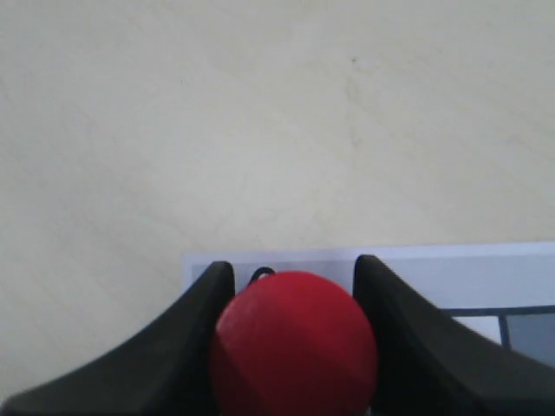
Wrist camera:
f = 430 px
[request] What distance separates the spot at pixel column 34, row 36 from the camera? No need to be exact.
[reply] Looks like 20 cm.
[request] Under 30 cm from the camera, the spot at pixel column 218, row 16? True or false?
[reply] True
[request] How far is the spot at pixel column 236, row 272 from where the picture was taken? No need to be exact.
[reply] 15 cm from the camera.
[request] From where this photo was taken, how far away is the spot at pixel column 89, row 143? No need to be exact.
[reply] Approximately 18 cm.
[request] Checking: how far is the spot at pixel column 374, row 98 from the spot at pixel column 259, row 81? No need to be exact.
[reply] roughly 5 cm
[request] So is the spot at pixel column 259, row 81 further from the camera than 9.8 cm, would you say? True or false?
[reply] True
